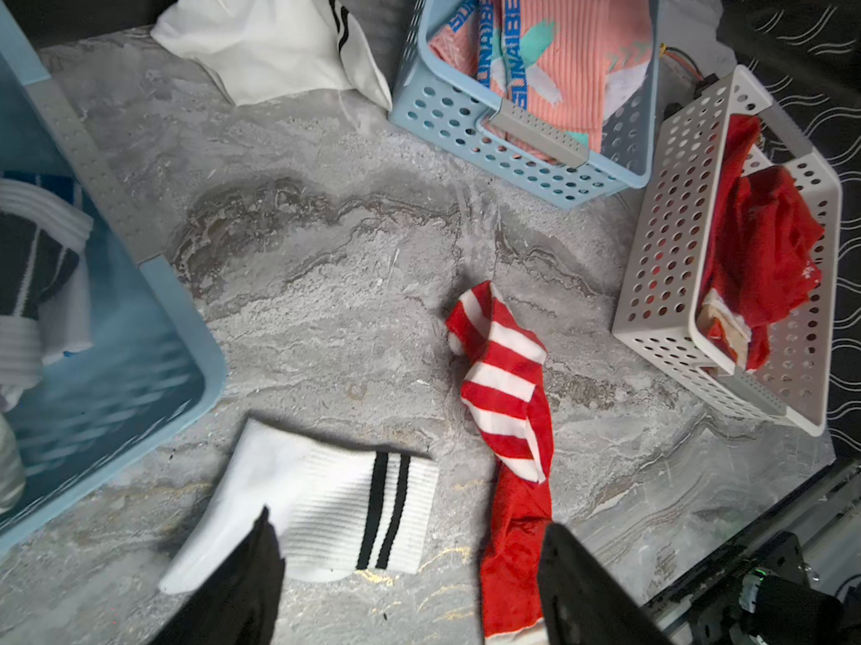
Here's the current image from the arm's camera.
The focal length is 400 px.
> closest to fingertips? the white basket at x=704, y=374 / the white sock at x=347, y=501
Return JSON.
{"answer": "white sock"}
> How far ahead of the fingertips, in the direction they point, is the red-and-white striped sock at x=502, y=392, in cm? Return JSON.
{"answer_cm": 17.9}
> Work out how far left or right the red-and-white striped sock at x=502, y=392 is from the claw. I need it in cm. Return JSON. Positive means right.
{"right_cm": 6.6}
